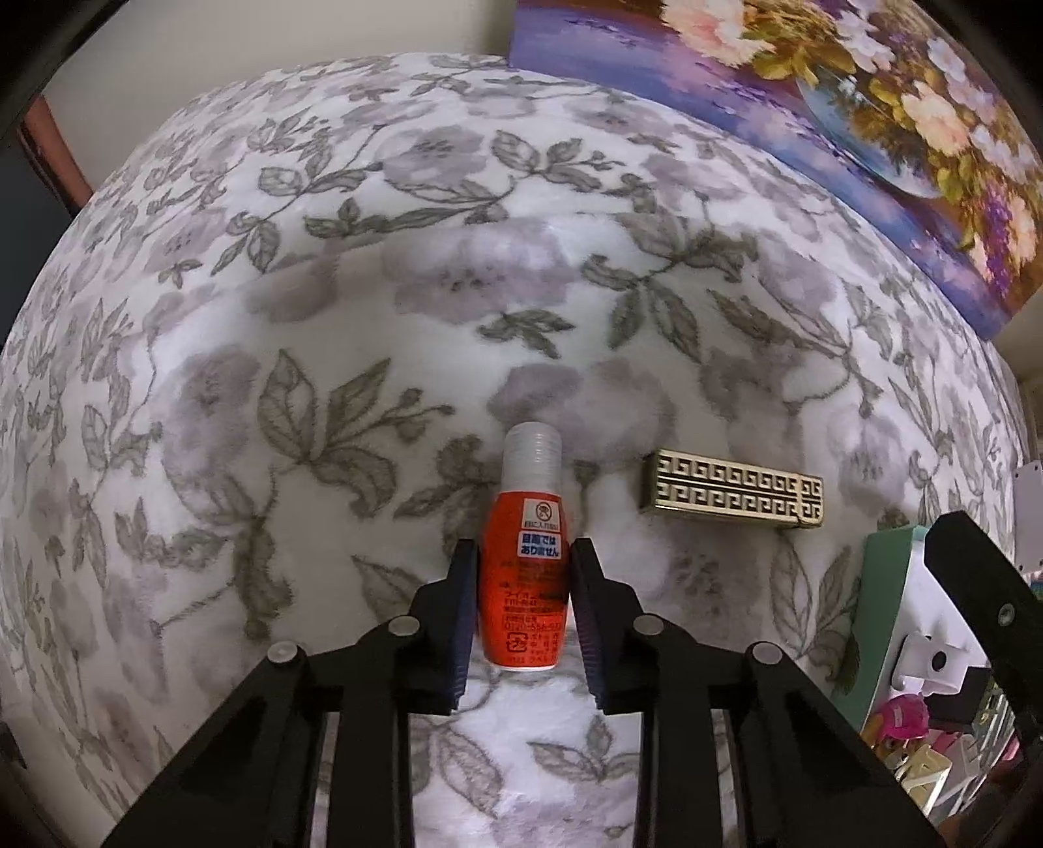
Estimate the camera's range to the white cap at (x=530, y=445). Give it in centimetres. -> Approximately 13.0 cm
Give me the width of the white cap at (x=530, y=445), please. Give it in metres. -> Approximately 0.019 m
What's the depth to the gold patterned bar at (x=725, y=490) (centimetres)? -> Approximately 12.5 cm
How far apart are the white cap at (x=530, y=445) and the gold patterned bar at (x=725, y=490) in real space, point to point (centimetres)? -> Approximately 7.0 cm
